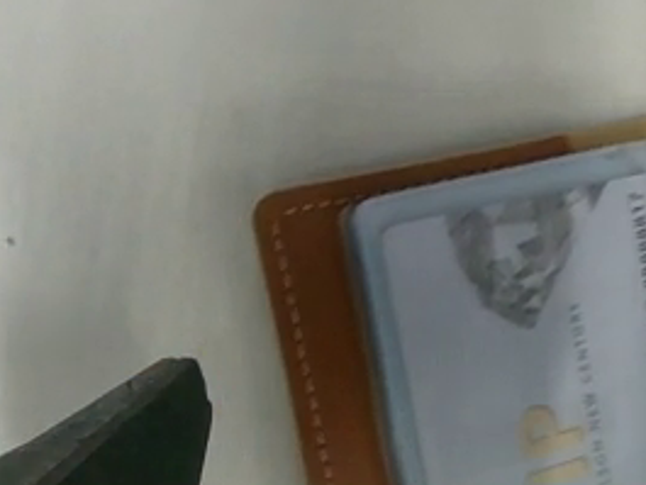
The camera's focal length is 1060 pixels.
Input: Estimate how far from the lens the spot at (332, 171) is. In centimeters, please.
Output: 18.9
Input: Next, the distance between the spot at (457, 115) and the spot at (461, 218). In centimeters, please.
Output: 2.3
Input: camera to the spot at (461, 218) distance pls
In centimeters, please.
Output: 17.9
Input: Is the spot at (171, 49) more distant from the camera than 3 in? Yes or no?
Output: yes
